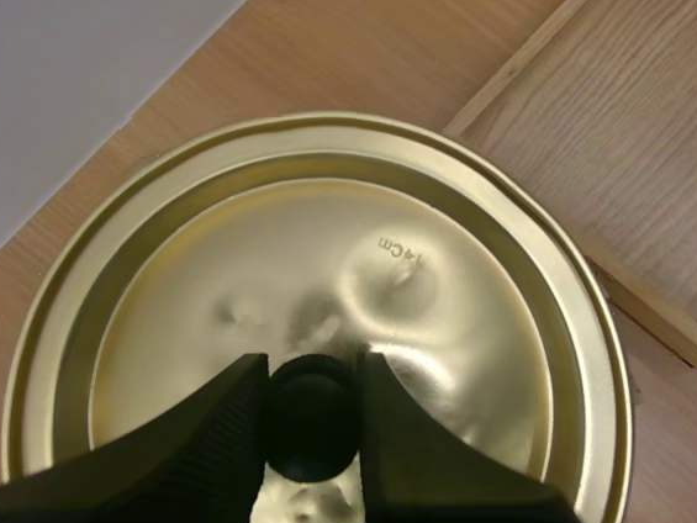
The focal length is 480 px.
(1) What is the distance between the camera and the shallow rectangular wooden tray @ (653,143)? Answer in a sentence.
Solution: Seen from the camera, the shallow rectangular wooden tray @ (653,143) lies at a depth of 22.7cm.
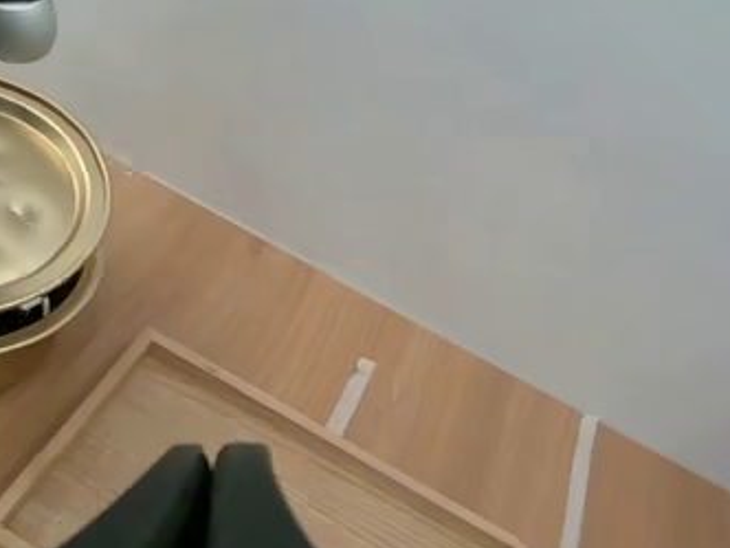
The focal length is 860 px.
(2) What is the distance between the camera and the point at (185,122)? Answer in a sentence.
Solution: Seen from the camera, the point at (185,122) lies at a depth of 60.4cm.
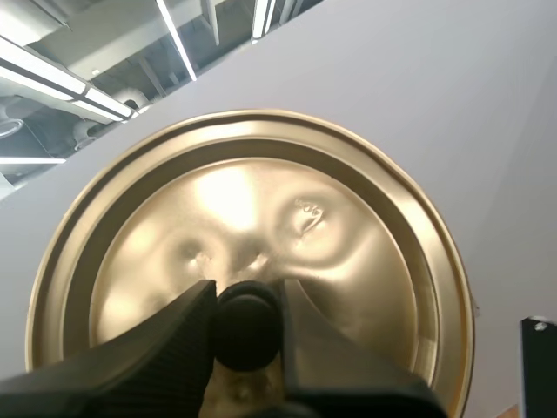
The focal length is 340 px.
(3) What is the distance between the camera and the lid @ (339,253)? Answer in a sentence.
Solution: Seen from the camera, the lid @ (339,253) lies at a depth of 14.3cm.
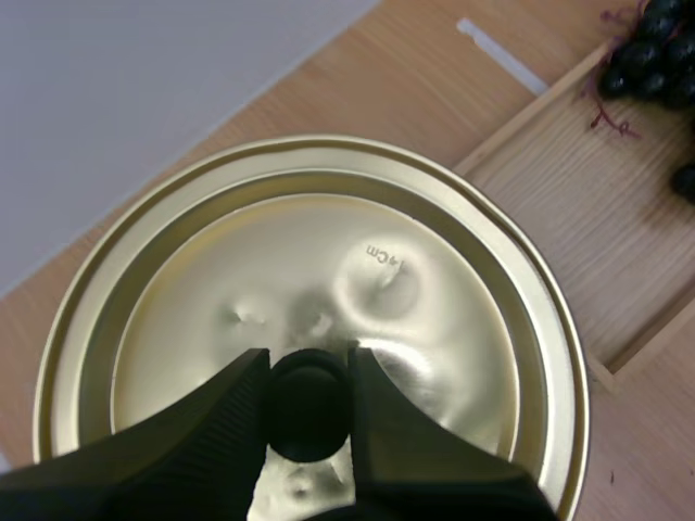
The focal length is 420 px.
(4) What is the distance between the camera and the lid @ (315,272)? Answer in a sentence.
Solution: Seen from the camera, the lid @ (315,272) lies at a depth of 14.8cm.
